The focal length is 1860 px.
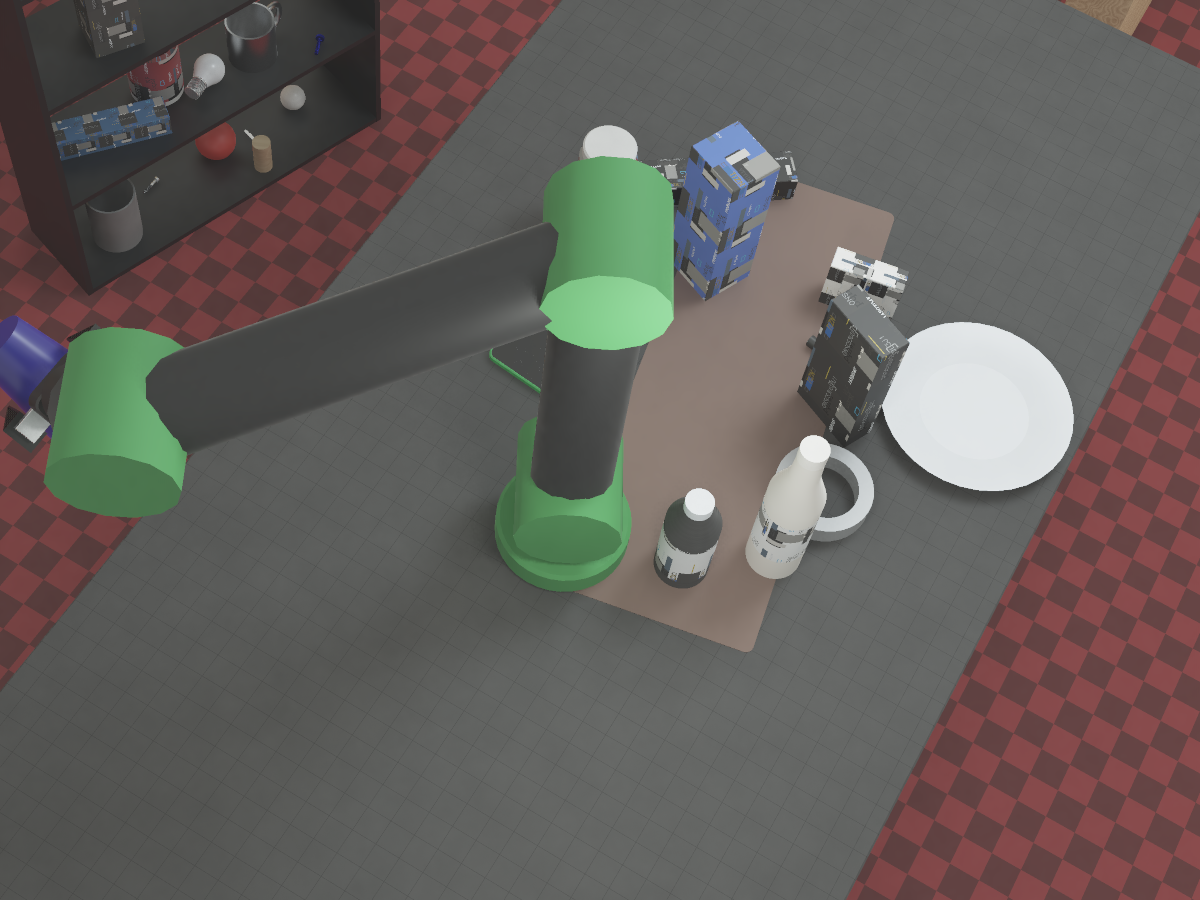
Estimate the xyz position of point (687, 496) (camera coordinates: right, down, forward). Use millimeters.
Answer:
(87, 46, 1858)

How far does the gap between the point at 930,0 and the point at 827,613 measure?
89.3 cm

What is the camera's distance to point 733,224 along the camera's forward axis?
2.029 meters

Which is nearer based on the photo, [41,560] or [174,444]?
[174,444]

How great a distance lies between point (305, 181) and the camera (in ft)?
10.358

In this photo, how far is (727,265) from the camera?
210.6 cm

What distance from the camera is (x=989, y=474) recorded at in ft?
6.750

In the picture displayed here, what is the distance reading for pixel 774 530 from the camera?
6.216ft

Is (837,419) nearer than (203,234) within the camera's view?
Yes

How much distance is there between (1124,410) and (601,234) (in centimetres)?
183.2

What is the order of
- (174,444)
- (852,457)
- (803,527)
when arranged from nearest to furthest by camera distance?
(174,444) < (803,527) < (852,457)

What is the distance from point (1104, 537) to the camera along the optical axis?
296.9cm

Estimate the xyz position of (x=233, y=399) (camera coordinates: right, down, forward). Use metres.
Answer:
(-0.294, -0.041, 1.496)

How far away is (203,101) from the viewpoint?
2.928m

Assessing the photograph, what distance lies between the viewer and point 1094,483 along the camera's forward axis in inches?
118.75

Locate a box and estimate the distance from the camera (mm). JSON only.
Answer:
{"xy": [722, 209], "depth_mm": 2004}

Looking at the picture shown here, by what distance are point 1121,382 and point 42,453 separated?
1.751 meters

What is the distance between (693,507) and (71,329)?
4.860 feet
